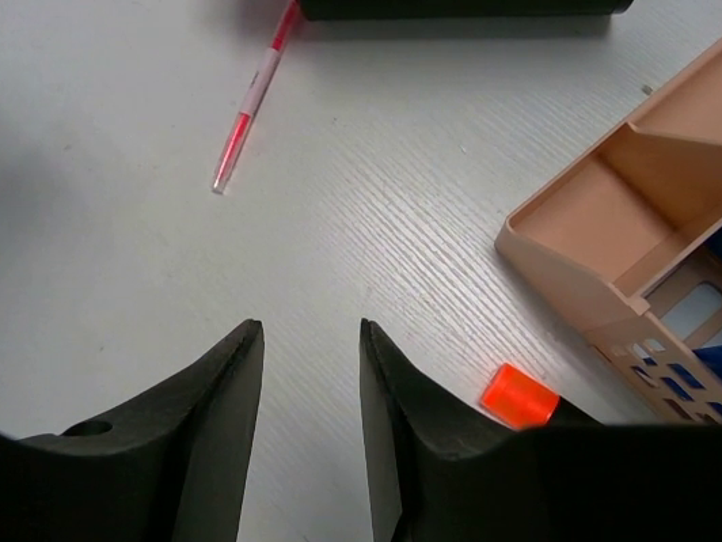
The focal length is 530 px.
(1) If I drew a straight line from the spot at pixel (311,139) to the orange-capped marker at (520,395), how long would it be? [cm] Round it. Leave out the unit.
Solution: 20
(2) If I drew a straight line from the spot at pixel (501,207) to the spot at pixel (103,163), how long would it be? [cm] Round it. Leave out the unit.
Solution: 26
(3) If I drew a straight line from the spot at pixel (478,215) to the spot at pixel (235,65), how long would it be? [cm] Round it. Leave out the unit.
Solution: 19
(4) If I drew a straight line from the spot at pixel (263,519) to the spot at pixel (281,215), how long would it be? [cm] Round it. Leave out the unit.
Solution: 18
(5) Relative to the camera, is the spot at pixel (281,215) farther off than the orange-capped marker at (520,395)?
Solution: yes
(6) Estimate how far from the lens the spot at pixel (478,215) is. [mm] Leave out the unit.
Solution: 317
